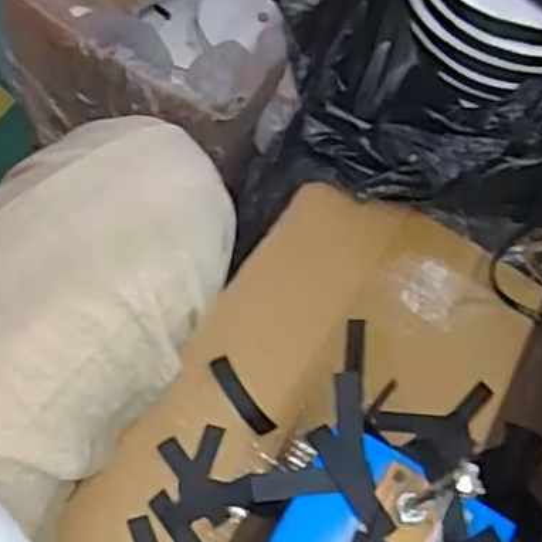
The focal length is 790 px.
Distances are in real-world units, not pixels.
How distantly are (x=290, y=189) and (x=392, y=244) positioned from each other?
100 mm

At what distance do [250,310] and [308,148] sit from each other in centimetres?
17.5

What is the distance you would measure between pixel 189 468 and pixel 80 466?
0.111 metres

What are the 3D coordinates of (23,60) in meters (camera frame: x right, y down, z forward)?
(-0.312, -0.266, 0.986)

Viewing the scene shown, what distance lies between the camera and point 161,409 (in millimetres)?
571

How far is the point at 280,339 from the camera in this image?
0.620m

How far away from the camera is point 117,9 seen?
1.029m

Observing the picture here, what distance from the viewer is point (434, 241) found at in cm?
68.3

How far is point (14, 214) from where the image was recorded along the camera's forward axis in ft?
1.468

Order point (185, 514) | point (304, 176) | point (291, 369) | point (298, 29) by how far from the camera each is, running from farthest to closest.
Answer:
point (298, 29)
point (304, 176)
point (291, 369)
point (185, 514)

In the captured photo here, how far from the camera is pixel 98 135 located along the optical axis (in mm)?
463

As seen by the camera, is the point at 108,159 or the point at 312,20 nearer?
the point at 108,159

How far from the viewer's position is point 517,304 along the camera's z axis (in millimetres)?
659

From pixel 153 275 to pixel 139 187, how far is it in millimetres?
51

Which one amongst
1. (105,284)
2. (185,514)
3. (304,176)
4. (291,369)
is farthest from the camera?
(304,176)

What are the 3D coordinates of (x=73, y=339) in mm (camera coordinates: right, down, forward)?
(-110, 38, 434)

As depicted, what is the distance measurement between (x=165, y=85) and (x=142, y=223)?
1.641 feet

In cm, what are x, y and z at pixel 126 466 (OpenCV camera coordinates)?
(-10.1, 13.7, 55.4)

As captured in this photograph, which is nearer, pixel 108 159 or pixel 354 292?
pixel 108 159

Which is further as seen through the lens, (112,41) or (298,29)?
(112,41)

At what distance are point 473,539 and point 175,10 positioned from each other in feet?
3.299

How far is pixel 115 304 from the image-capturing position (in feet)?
1.449

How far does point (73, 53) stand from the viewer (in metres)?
0.928
